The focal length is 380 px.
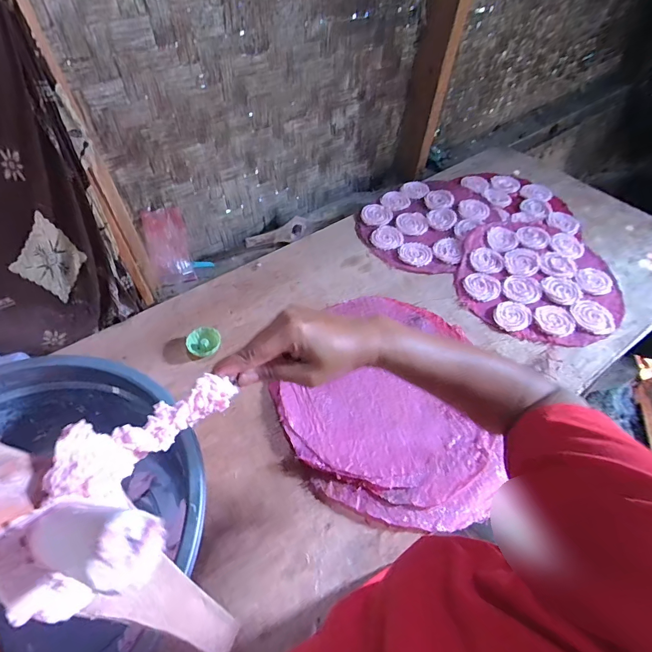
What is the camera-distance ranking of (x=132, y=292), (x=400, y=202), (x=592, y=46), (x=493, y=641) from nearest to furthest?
(x=493, y=641)
(x=132, y=292)
(x=400, y=202)
(x=592, y=46)

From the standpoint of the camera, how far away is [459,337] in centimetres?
76.0

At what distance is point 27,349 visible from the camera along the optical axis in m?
0.684

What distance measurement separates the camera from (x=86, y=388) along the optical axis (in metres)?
0.531

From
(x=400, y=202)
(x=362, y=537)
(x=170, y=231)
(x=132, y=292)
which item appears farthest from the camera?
(x=400, y=202)

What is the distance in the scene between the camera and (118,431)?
0.243 metres

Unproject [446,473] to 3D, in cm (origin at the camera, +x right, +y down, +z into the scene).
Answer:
(18.3, 22.4, 58.4)

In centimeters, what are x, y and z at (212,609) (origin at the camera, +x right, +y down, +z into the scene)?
(-8.1, 20.3, 27.5)

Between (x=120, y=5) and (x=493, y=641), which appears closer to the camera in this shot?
(x=493, y=641)

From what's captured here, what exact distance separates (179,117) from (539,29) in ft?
3.503

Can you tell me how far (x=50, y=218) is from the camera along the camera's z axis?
602 mm

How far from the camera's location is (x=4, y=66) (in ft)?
1.530

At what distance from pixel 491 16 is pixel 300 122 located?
583mm

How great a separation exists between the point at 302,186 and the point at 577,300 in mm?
725

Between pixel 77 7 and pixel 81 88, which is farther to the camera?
pixel 81 88

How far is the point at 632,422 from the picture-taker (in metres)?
1.596

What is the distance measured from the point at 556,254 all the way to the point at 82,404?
973 millimetres

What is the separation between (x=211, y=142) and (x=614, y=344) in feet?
3.027

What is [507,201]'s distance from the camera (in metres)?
0.987

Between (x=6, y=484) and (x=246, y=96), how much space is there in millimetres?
831

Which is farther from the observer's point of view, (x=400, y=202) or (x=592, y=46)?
(x=592, y=46)

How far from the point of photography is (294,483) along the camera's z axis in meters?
0.589

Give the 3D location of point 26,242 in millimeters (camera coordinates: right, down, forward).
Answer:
(-461, -128, 592)
